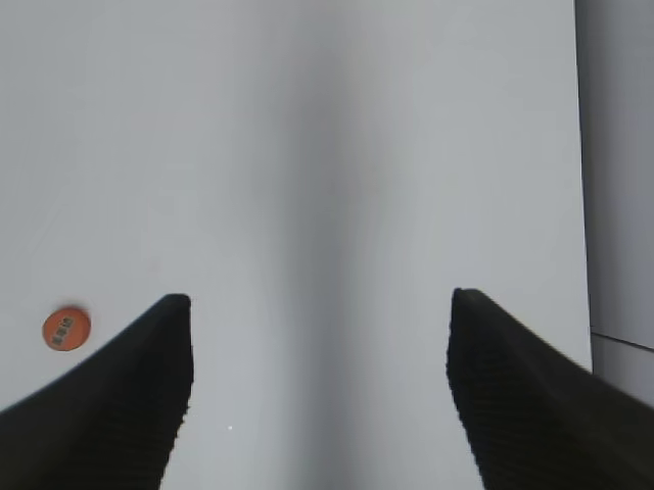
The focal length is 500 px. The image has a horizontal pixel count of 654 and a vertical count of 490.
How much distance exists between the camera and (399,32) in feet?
1.26

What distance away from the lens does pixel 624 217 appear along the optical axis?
0.43 metres

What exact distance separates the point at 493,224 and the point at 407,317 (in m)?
0.10

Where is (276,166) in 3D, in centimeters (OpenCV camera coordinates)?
(-4.0, -4.4, 37.6)

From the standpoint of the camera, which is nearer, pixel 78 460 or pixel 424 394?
pixel 78 460

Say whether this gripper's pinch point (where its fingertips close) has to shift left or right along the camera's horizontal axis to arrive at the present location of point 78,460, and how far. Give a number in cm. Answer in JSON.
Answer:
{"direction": "left", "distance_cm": 3.2}

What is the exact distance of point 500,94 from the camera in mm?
395

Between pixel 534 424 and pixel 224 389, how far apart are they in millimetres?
328

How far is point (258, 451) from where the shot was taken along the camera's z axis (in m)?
0.38

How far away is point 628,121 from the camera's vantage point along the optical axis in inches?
16.56

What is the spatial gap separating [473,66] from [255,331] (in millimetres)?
264

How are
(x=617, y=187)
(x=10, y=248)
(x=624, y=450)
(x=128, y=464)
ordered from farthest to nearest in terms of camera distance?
(x=617, y=187) → (x=10, y=248) → (x=128, y=464) → (x=624, y=450)

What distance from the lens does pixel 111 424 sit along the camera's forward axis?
0.253 feet

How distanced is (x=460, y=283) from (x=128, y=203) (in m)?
0.26

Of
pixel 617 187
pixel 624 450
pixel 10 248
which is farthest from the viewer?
pixel 617 187

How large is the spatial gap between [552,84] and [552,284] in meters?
0.16

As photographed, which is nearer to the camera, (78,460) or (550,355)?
(78,460)

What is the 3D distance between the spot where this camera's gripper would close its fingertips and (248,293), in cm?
26.2

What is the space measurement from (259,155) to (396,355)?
186mm

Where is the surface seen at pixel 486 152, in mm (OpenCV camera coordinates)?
(124, -57, 395)

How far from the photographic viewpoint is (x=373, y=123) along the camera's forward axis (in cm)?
38.4

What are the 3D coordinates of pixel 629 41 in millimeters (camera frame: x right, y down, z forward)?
(246, -151, 415)

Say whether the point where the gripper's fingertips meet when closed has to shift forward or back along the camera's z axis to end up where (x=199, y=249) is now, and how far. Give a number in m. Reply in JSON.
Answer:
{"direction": "forward", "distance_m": 0.249}

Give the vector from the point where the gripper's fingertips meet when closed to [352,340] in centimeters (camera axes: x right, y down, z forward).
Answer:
(1.8, 6.3, 26.4)

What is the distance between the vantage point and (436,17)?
0.39m

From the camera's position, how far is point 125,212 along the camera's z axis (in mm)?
364

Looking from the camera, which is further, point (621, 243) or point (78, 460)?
point (621, 243)
